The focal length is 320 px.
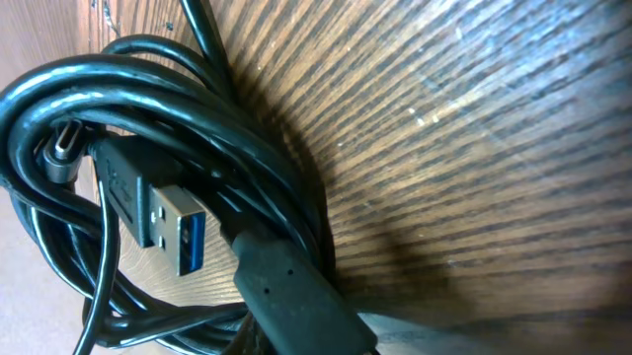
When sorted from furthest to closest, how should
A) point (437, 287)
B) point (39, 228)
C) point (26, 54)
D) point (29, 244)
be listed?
point (29, 244)
point (26, 54)
point (39, 228)
point (437, 287)

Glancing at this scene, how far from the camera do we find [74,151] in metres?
0.092

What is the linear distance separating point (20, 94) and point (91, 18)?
0.242 feet

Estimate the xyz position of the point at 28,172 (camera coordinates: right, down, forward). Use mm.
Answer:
(-82, -1, 91)

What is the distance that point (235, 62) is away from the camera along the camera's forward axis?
0.082 meters

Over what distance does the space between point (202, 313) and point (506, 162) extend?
11.1 cm

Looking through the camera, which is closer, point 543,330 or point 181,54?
point 543,330

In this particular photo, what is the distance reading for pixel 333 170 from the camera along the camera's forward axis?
0.074 m

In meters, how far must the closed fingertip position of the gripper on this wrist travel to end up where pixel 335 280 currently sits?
0.010

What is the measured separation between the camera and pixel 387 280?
77 millimetres

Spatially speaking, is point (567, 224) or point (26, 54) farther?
point (26, 54)

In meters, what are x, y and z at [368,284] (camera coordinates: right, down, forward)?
(0.014, 0.028, 0.083)

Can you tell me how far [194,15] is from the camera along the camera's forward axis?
0.078 metres

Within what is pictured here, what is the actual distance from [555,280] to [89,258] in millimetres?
133

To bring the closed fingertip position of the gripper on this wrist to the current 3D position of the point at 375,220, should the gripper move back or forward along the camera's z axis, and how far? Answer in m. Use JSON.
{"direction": "back", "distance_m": 0.023}

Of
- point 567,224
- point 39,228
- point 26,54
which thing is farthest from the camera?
point 26,54

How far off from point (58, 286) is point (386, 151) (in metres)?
0.896

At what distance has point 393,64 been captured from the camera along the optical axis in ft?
0.176

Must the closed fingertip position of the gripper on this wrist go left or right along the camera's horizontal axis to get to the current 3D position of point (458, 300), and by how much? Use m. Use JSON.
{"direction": "right", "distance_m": 0.030}

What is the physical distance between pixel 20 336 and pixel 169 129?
0.862 m

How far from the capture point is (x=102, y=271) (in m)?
0.105

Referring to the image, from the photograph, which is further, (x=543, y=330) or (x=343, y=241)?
(x=343, y=241)

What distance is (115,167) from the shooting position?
0.083 meters

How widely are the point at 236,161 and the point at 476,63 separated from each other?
0.181ft

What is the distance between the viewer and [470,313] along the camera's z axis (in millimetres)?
64

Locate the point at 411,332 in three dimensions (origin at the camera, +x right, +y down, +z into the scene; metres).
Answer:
(0.024, 0.039, 0.079)

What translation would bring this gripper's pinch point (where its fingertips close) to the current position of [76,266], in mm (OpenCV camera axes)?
(-84, -3, 18)
